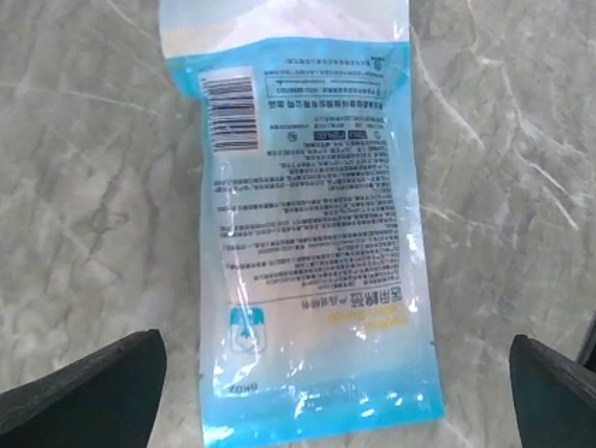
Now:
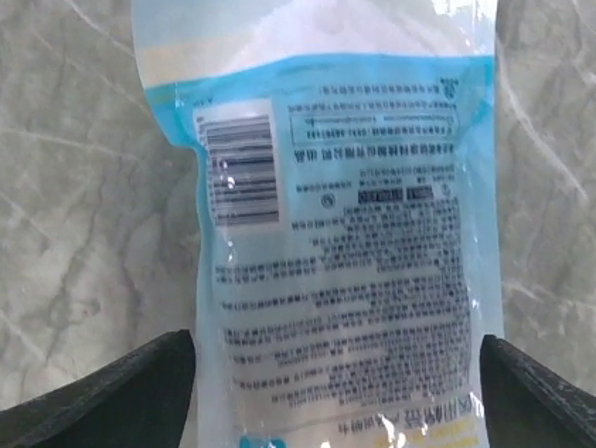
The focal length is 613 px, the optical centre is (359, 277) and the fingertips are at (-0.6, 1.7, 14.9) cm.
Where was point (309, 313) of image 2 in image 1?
[280, 217]
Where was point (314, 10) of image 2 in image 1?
[282, 8]
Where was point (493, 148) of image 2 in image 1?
[411, 107]
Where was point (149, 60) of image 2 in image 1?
[169, 39]
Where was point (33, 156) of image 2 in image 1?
[83, 109]
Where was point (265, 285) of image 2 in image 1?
[248, 194]
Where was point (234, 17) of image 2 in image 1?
[227, 12]
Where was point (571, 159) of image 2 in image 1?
[471, 118]
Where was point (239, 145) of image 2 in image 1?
[231, 96]
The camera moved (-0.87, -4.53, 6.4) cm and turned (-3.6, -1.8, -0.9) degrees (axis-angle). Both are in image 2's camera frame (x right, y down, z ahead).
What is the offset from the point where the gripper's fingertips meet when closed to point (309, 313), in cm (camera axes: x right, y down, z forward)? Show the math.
Same point in image 1: (280, 217)
Lens distortion: small
Without the rotation = (280, 217) rotated by (3.6, 1.8, 0.9) degrees = (300, 177)
Parallax in y = 177 - 313 = -136 px
Pixels from centre = 177 - 277 = -100 px
Depth = (focal length * move down - pixels from centre * move ahead) / parallax = (613 * (-4.53) - (-100) * 6.4) / (-136) = (-2776.89 - (-640)) / (-136) = -2136.89 / (-136) = 15.7 cm
Right of the camera = (x - centre x) * depth / focal length = (309 - 359) * 15.7 / 613 = -1.3 cm
Down from the camera = (y - centre y) * depth / focal length = (313 - 277) * 15.7 / 613 = 0.9 cm
From the fingertips = (right, down, depth) - fingertips = (-1.3, 0.9, 15.7) - (-0.6, 1.7, 14.9) = (-0.7, -0.8, 0.8) cm
Would closing now pinch that exact spot? maybe
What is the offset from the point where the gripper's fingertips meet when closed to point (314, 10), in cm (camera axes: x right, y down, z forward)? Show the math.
Same point in image 1: (282, 8)
Lens distortion: small
Without the rotation = (282, 8) rotated by (3.6, 1.8, 0.9) degrees = (304, -39)
Parallax in y = -39 - 10 = -49 px
Pixels from centre = -39 - 277 = -316 px
Depth = (focal length * move down - pixels from centre * move ahead) / parallax = (613 * (-4.53) - (-316) * 6.4) / (-49) = (-2776.89 - (-2022.4)) / (-49) = -754.49 / (-49) = 15.4 cm
Right of the camera = (x - centre x) * depth / focal length = (314 - 359) * 15.4 / 613 = -1.1 cm
Down from the camera = (y - centre y) * depth / focal length = (10 - 277) * 15.4 / 613 = -6.7 cm
From the fingertips = (right, down, depth) - fingertips = (-1.1, -6.7, 15.4) - (-0.6, 1.7, 14.9) = (-0.5, -8.4, 0.5) cm
Would closing now pinch that exact spot? no
